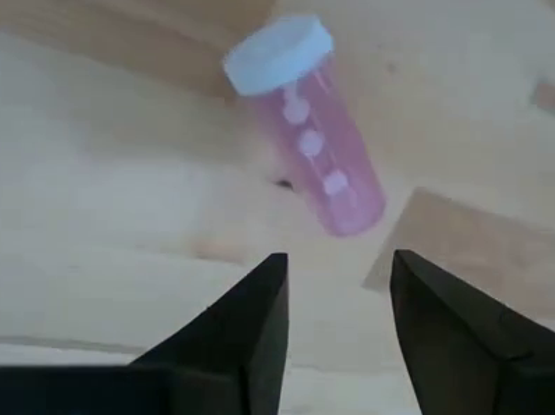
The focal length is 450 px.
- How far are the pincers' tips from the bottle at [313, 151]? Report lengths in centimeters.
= 4.3
